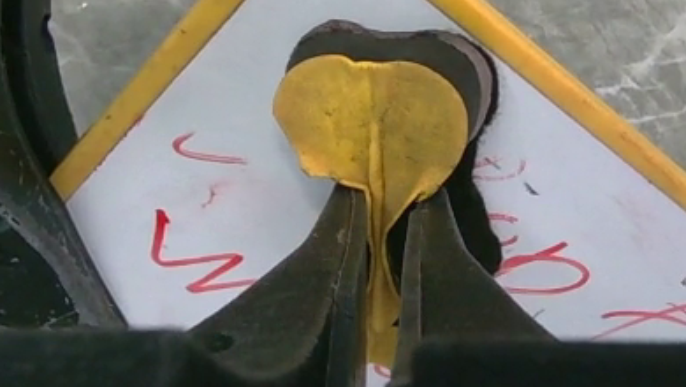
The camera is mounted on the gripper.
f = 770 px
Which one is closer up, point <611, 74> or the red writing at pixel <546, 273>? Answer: The red writing at pixel <546, 273> is closer to the camera.
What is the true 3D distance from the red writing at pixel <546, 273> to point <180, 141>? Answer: Estimated: 8.7 centimetres.
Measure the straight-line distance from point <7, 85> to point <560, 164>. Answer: It's about 10.9 centimetres.
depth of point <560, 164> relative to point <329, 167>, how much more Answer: by 2.1 centimetres
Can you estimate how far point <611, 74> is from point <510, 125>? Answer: 21.3 centimetres or so.
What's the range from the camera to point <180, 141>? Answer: It's about 16.0 centimetres away.
